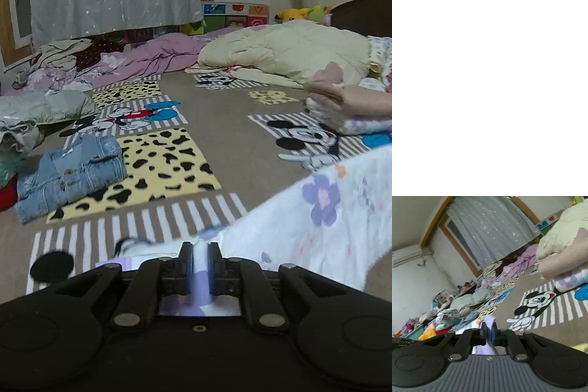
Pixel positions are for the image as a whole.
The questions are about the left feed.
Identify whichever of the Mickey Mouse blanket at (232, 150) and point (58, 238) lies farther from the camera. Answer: the Mickey Mouse blanket at (232, 150)
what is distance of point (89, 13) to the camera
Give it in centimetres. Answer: about 109.6 cm
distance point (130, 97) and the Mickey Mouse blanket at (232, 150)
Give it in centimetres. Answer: about 54.8 cm
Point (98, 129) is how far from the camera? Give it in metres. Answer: about 0.636 m
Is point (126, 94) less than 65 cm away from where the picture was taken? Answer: no
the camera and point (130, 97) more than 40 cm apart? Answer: yes
